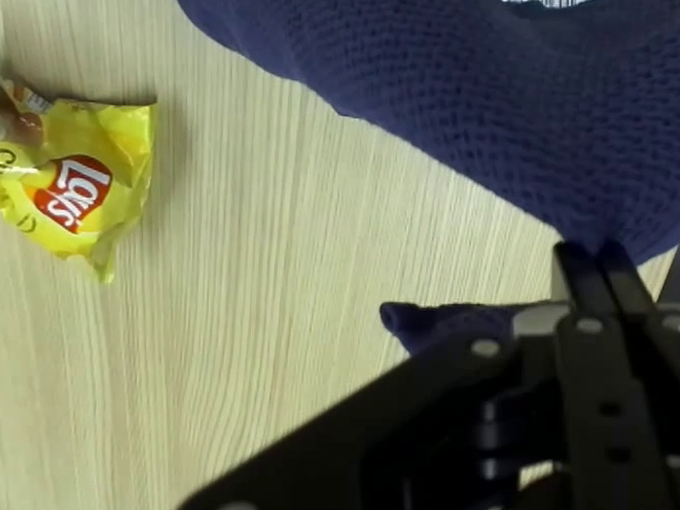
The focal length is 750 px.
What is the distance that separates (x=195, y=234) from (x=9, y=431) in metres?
0.272

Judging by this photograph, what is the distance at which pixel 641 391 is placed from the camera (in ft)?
0.320

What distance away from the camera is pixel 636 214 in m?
0.152

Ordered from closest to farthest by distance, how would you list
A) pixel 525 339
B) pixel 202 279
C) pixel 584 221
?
pixel 525 339
pixel 584 221
pixel 202 279

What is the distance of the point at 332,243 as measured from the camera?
54.8 cm

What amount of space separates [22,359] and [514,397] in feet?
1.936

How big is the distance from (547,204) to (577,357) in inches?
2.00

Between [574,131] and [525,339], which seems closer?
[525,339]

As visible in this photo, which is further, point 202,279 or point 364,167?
point 202,279

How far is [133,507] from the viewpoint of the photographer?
0.738 meters

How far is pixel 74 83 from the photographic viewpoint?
49.7 centimetres

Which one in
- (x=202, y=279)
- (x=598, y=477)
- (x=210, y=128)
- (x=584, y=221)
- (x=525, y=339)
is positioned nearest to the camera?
(x=598, y=477)

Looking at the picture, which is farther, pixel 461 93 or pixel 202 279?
pixel 202 279

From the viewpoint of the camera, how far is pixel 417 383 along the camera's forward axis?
0.112m

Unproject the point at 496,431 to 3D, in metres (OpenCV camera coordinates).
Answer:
(0.025, 0.029, 0.122)

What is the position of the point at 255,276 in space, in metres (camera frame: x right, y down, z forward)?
(-0.060, 0.015, 0.572)

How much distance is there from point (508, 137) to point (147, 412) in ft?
1.847

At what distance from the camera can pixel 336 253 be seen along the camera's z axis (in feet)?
1.814

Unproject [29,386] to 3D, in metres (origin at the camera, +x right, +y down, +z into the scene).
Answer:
(-0.245, 0.104, 0.656)

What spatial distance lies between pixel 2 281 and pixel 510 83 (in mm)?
518

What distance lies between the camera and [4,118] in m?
0.450

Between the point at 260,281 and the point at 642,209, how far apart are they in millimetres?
440

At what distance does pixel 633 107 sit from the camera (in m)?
0.155
